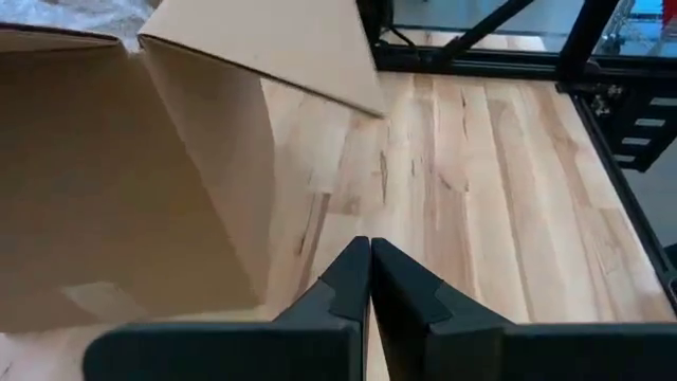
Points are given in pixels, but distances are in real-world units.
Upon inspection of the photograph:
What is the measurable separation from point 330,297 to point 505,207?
1.367 feet

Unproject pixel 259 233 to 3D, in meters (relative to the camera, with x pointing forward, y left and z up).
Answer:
(0.355, 0.084, -0.041)

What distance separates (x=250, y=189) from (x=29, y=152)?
0.557 feet

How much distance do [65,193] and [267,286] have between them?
0.684 feet

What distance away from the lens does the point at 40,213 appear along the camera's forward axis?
0.684 feet

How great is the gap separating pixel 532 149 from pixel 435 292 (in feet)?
1.68

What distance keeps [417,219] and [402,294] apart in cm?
35.7

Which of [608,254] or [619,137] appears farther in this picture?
[619,137]

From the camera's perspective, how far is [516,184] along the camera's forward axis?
0.45 m

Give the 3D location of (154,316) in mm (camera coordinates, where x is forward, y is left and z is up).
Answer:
(326, 179, -118)

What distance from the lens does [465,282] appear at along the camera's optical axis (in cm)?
36.2

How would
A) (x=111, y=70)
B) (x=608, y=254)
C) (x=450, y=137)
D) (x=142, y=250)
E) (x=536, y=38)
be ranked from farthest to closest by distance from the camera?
(x=536, y=38) > (x=450, y=137) > (x=608, y=254) > (x=142, y=250) > (x=111, y=70)

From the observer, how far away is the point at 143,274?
273mm

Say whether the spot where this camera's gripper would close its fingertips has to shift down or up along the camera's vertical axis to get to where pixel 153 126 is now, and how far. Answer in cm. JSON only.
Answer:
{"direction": "up", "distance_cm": 5.4}

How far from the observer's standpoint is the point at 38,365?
31.7 cm

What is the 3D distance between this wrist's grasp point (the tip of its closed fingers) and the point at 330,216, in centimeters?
31.6

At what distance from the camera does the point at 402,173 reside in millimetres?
473

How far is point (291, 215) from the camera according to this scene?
16.80 inches

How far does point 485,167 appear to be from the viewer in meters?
0.48

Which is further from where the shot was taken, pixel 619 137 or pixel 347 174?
pixel 619 137

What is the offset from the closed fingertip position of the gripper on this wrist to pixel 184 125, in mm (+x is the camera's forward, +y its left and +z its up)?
(79, 97, 57)

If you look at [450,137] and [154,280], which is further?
[450,137]

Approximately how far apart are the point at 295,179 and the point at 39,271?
28.1 centimetres

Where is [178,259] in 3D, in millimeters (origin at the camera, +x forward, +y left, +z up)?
(264, 126, -51)

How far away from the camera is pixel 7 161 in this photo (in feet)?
0.58

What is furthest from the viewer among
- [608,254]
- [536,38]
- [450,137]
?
[536,38]

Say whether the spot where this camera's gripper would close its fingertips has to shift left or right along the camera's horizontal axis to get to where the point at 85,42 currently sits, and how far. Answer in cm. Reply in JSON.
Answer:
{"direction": "left", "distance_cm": 11.3}
